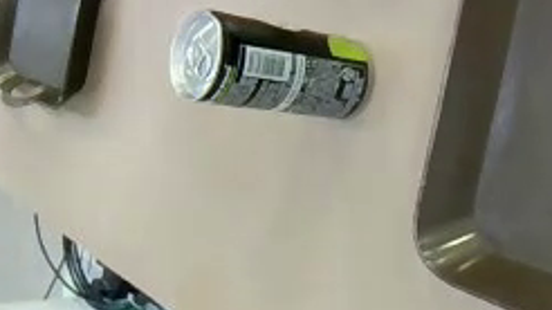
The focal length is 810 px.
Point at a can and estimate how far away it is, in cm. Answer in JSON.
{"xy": [234, 61], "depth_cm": 42.5}
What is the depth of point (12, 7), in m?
0.940
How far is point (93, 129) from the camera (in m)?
0.781
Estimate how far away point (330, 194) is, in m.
0.525
